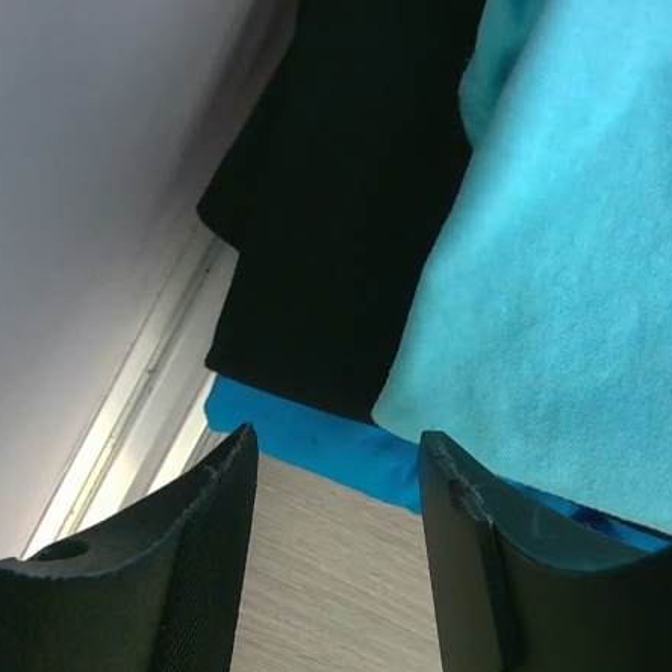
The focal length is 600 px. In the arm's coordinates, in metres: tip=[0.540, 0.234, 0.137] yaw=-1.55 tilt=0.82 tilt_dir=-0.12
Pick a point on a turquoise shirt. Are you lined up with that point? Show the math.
Turquoise shirt: at (657, 258)
Going straight down, the gripper lands at: (325, 417)
Error right in the picture ≈ 0.069 m
Error up in the picture ≈ 0.044 m
Picture right, in the arm's axes = (cos(yaw), sin(yaw)) = (cos(-1.55), sin(-1.55)) = (0.021, -1.000)
Picture up, in the arm's axes = (-sin(yaw), cos(yaw)) = (1.000, 0.021)
Move = error right × picture right + error up × picture up = 0.069 × (0.021, -1.000) + 0.044 × (1.000, 0.021) = (0.045, -0.068) m
Target = tip + move = (0.540, 0.234) + (0.045, -0.068) = (0.585, 0.166) m
Distance to move = √(0.045² + (-0.068)²) = 0.082 m
Lined up (within 0.02 m)? 0.082 ≥ 0.02, so no
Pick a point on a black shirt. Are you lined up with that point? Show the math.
Black shirt: at (341, 199)
Going straight down, the gripper lands at: (325, 417)
Error right in the picture ≈ 0.003 m
Error up in the picture ≈ 0.065 m
Picture right, in the arm's axes = (cos(yaw), sin(yaw)) = (cos(-1.55), sin(-1.55)) = (0.021, -1.000)
Picture up, in the arm's axes = (-sin(yaw), cos(yaw)) = (1.000, 0.021)
Move = error right × picture right + error up × picture up = 0.003 × (0.021, -1.000) + 0.065 × (1.000, 0.021) = (0.065, -0.002) m
Target = tip + move = (0.540, 0.234) + (0.065, -0.002) = (0.605, 0.232) m
Distance to move = √(0.065² + (-0.002)²) = 0.065 m
Lined up (within 0.02 m)? 0.065 ≥ 0.02, so no
